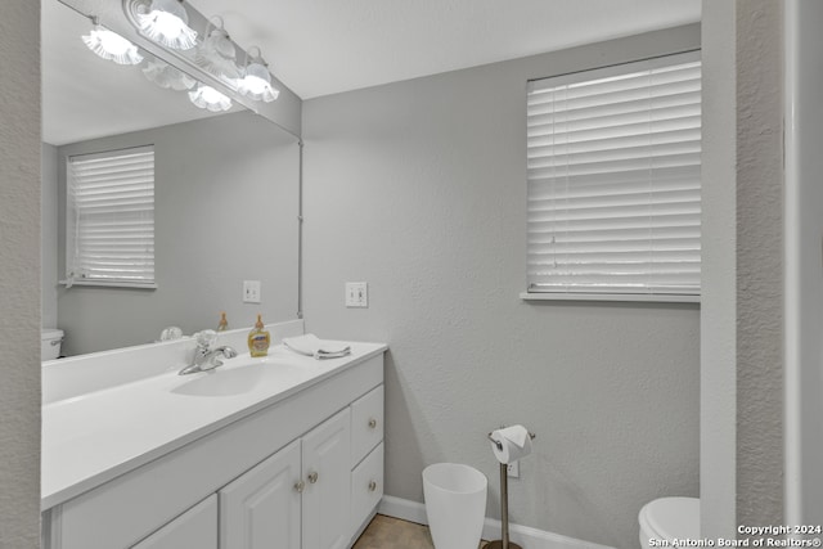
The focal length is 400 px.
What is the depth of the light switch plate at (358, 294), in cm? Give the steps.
Opposite edges: (356, 281), (356, 308)
True span ≈ 13.5 cm
Span in the image = 308 − 281 = 27 px
Distance from the camera = focal length × true span ÷ span in the image = 400 × 13.5 ÷ 27 = 200.0 cm
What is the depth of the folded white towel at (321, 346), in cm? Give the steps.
Opposite edges: (285, 338), (347, 356)
True span ≈ 29.2 cm
Span in the image = √((347 − 285)² + (356 − 338)²) = 65 px
Distance from the camera = focal length × true span ÷ span in the image = 400 × 29.2 ÷ 65 = 179.7 cm
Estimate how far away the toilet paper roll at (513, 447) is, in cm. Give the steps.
Opposite edges: (492, 449), (532, 438)
True span ≈ 16.6 cm
Span in the image = √((532 − 492)² + (449 − 438)²) = 41 px
Distance from the camera = focal length × true span ÷ span in the image = 400 × 16.6 ÷ 41 = 162.0 cm
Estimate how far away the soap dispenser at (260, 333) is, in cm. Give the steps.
Opposite edges: (258, 314), (258, 357)
True span ≈ 19.2 cm
Span in the image = 357 − 314 = 43 px
Distance from the camera = focal length × true span ÷ span in the image = 400 × 19.2 ÷ 43 = 178.6 cm
